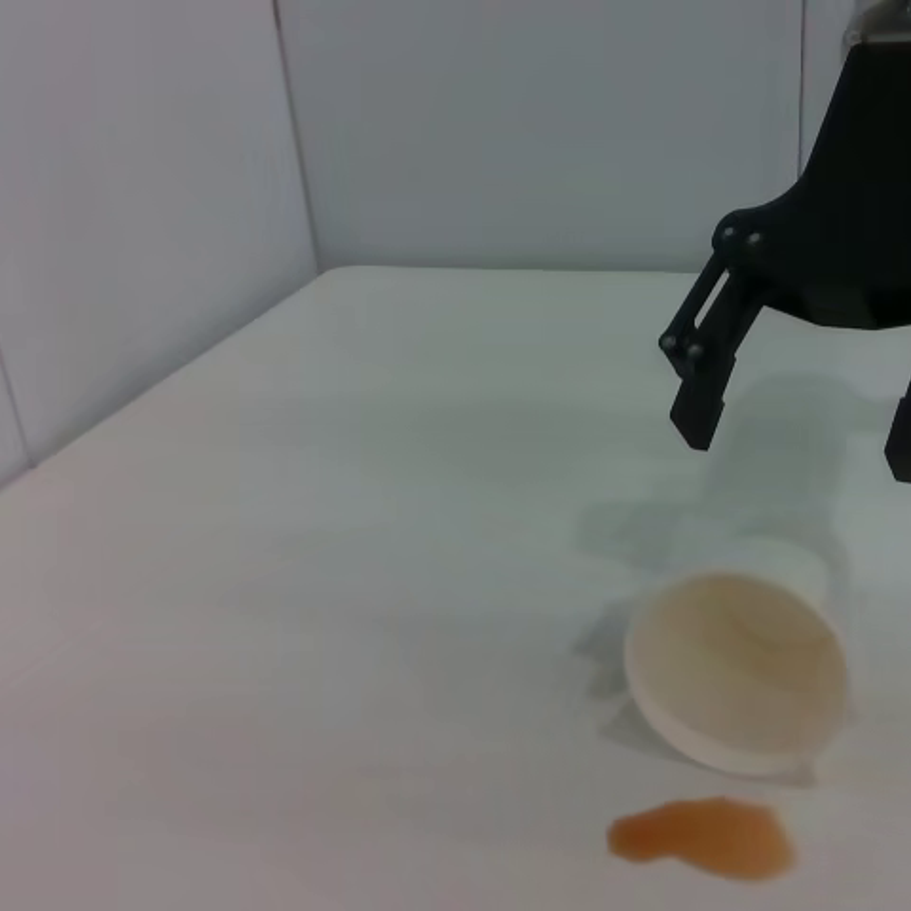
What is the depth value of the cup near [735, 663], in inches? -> Roughly 16.3 in.
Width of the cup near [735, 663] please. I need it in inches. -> About 3.0 in.
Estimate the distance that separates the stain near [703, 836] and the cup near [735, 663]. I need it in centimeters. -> Looks like 7.6 cm.
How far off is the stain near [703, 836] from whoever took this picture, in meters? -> I'd say 0.351 m.
